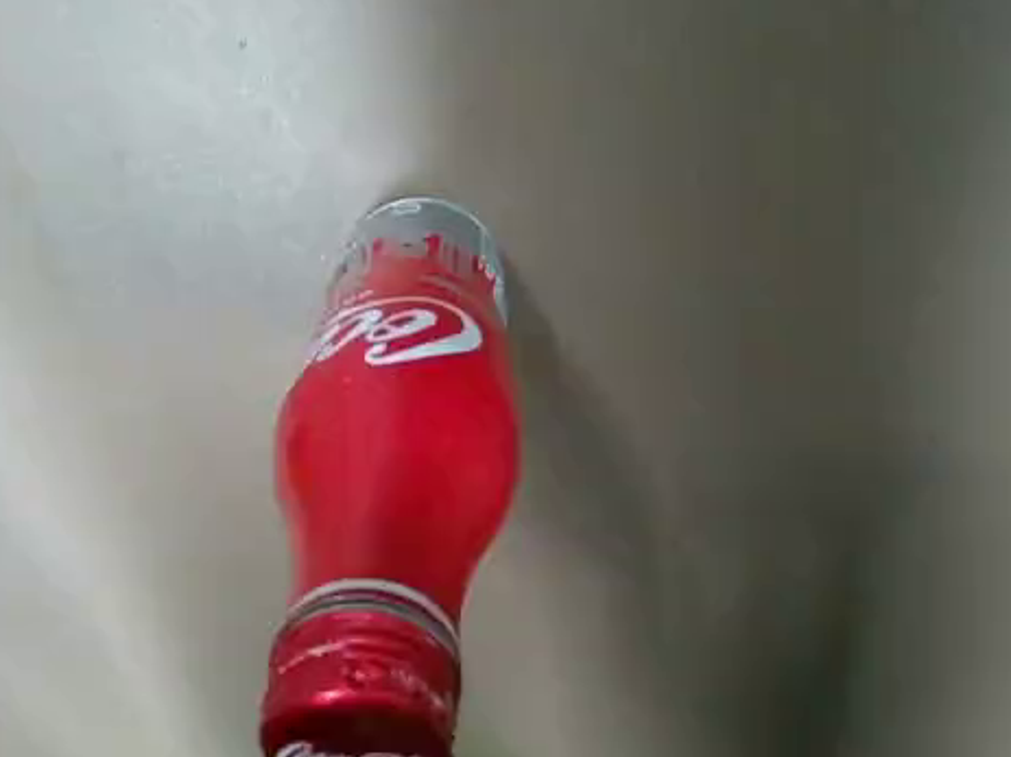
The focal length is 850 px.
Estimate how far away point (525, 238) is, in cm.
26.1
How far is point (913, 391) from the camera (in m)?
0.28
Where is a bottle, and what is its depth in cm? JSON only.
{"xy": [398, 415], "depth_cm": 15.3}
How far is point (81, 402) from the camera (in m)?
0.31
